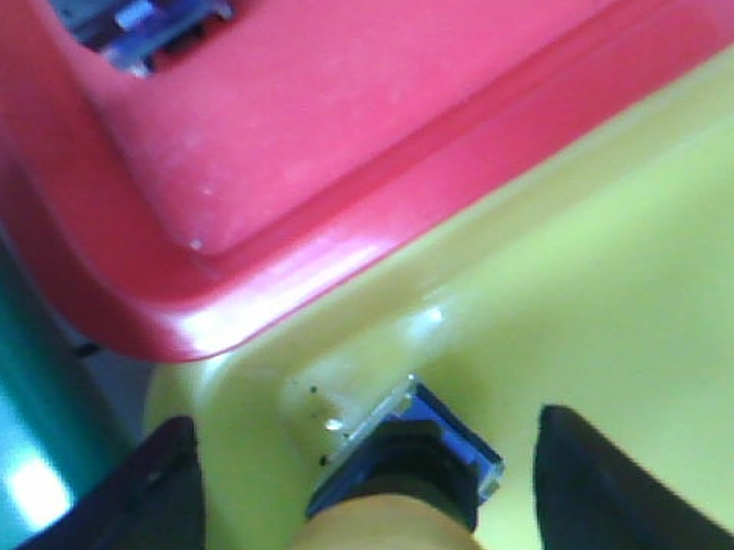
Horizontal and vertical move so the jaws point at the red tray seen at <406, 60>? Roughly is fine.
right by 7mm and up by 53mm

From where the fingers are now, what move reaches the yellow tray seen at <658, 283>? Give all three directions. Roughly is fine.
right by 68mm, up by 3mm and forward by 72mm

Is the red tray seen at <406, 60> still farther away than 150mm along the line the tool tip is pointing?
no

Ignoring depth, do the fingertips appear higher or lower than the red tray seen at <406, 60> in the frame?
lower

